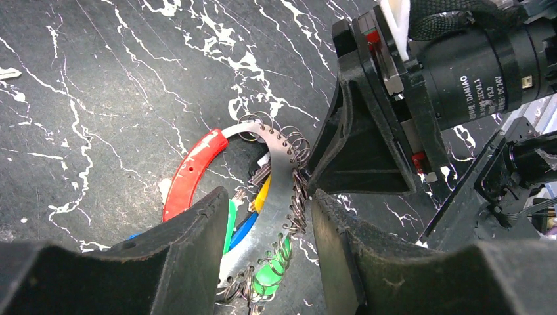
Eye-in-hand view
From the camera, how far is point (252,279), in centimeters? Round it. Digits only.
20
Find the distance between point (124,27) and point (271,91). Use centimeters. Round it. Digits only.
13
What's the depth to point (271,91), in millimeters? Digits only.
269
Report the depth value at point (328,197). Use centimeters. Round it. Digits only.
12
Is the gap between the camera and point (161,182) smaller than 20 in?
yes
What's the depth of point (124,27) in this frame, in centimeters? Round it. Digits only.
23
